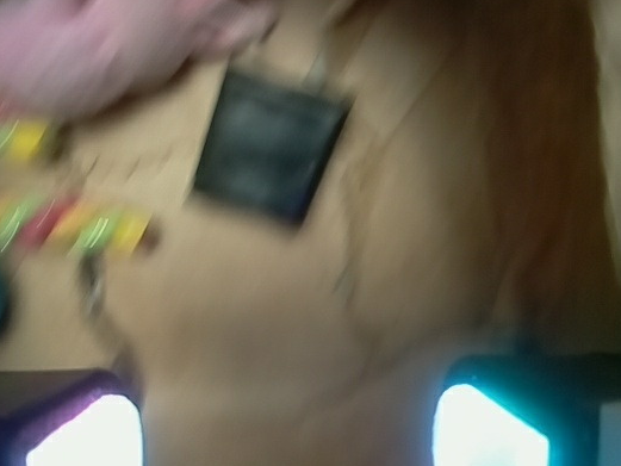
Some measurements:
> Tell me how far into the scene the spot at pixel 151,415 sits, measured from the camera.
0.153 metres
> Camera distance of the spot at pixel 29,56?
0.107 metres
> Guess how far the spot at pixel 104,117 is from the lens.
0.142 metres
